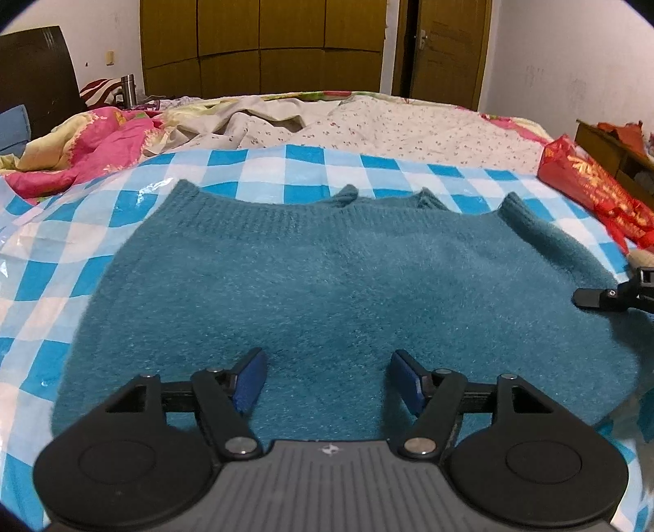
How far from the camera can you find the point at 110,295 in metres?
0.161

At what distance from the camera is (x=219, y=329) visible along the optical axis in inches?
6.33

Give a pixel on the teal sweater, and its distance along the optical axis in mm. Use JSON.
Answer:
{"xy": [327, 278], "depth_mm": 193}

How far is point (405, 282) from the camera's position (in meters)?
0.189

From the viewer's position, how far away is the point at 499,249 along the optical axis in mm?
242

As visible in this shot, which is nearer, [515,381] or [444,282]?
[515,381]

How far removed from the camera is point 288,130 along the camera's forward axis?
593 millimetres

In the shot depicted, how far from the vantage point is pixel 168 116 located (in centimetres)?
71.2

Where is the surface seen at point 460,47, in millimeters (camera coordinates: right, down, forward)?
(1124, -2040, 1827)

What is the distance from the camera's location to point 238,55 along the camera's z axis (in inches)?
57.66

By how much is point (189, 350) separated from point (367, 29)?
214.2cm

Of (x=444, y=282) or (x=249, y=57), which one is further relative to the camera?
(x=249, y=57)

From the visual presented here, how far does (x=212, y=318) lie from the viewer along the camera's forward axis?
0.165 meters

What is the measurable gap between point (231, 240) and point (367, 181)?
22.0 centimetres

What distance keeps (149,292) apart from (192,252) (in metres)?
0.048

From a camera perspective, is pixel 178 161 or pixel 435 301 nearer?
pixel 435 301

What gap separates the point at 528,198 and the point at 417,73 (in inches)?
88.68

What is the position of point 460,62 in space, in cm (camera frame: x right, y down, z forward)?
(113.6, -193.2, 192.9)

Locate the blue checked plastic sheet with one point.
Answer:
(61,254)
